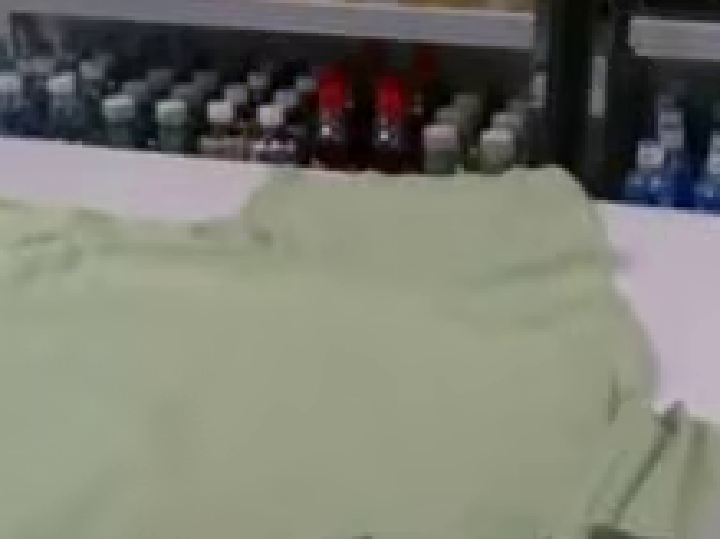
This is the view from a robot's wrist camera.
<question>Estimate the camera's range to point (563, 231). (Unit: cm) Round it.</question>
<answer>51 centimeters</answer>
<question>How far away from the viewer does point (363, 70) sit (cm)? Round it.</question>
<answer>146 centimeters</answer>
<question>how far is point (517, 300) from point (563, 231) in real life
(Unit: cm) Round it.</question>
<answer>7 centimeters</answer>
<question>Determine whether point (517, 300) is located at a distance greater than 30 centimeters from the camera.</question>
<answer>yes</answer>
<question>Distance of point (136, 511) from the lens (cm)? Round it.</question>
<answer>35 centimeters</answer>
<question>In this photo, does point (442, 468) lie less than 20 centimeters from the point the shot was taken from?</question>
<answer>no</answer>
